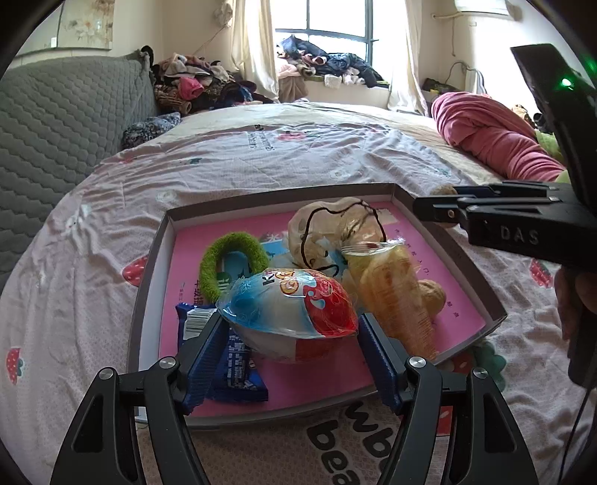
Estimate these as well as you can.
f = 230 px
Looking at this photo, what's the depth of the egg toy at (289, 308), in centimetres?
10.0 centimetres
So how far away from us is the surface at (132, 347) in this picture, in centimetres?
12.7 centimetres
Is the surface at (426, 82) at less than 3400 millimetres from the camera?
Yes
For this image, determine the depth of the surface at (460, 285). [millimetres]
193 millimetres
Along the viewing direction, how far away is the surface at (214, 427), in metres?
0.096 metres
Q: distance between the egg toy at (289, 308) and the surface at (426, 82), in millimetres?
3347 millimetres
